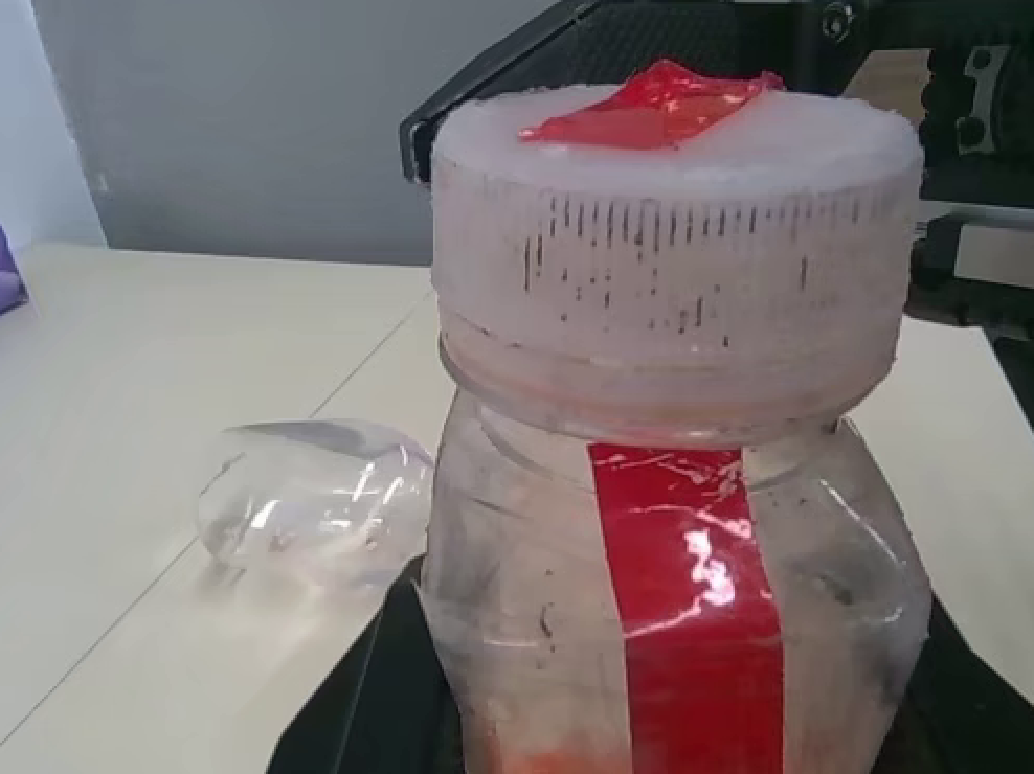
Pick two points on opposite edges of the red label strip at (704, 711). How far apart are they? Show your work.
True size ≈ 1.1 cm
Edges: (630, 719), (784, 704)
Size in the image = √((784 - 630)² + (719 - 704)²) = 155 px
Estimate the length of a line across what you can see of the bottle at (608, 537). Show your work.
True size ≈ 3.9 cm
Edges: (430, 537), (907, 537)
Size in the image = 907 - 430 = 477 px
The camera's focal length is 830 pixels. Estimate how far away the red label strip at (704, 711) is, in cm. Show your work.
Depth = focal length × true size / size in the image = 830 × 1.1 / 155 = 5.9 cm
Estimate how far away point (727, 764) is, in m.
0.061
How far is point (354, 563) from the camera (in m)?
0.301
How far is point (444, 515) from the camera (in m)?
0.070
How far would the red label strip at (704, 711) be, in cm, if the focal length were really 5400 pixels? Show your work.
Depth = focal length × true size / size in the image = 5400 × 1.1 / 155 = 38.3 cm
